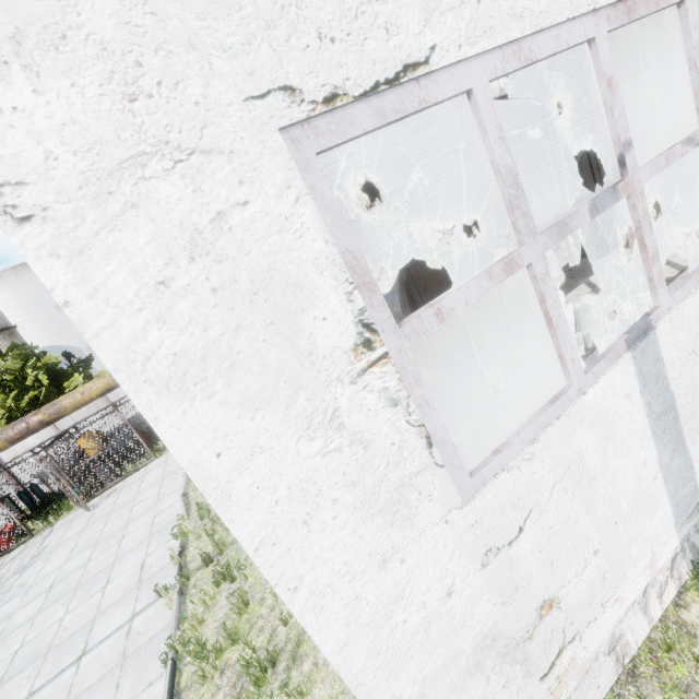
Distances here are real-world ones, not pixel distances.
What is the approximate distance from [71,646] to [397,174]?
967 inches

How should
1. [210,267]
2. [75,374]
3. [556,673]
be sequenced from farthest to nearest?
[75,374] > [556,673] > [210,267]

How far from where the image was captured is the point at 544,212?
13.0 metres

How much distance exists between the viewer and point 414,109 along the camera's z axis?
2.02 m

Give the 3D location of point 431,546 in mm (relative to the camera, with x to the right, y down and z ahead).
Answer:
(532, 1272, 2256)

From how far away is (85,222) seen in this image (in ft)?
4.65

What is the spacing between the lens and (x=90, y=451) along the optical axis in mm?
15484

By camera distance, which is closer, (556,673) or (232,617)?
(556,673)

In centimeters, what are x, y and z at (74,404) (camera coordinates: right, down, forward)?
(-181, 36, 230)

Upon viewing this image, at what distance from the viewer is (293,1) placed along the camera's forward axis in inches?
66.0

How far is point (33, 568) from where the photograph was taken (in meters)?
11.8

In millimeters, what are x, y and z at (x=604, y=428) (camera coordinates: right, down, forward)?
(2115, 657, 2898)

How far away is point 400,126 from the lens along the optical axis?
11305 millimetres

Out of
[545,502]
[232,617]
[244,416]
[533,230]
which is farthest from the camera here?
[232,617]

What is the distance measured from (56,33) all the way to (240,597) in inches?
282

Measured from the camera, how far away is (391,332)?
2.06m

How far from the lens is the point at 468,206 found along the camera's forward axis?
16.5m

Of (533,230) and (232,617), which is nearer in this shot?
(533,230)

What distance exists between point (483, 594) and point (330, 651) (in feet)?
3.78

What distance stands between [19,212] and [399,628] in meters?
2.90

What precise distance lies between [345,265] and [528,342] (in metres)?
8.89

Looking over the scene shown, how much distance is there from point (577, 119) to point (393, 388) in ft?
45.5

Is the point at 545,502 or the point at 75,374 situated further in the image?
the point at 75,374
